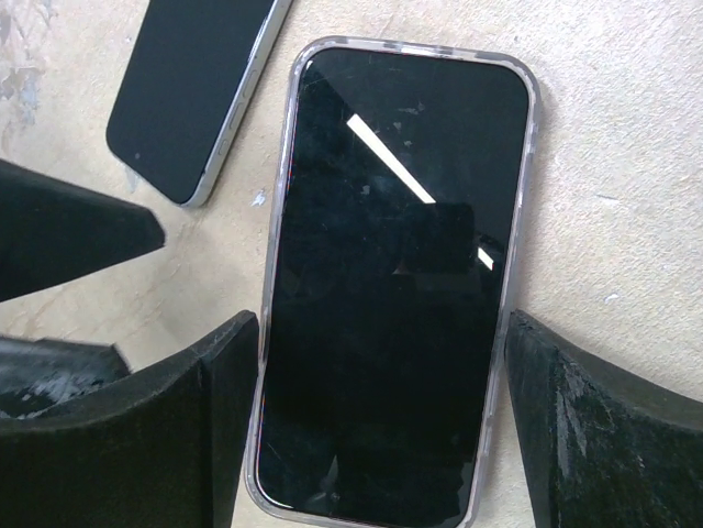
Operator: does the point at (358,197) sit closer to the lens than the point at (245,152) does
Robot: yes
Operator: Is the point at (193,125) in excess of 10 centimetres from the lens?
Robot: yes
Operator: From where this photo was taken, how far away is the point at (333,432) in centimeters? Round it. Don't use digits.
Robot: fifteen centimetres
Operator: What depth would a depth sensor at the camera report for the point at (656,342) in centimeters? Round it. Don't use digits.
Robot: thirteen centimetres
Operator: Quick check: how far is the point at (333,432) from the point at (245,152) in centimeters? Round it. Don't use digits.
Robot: twelve centimetres
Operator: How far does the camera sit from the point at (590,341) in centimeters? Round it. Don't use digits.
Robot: fourteen centimetres
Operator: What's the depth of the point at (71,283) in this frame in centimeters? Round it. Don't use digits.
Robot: twenty-eight centimetres
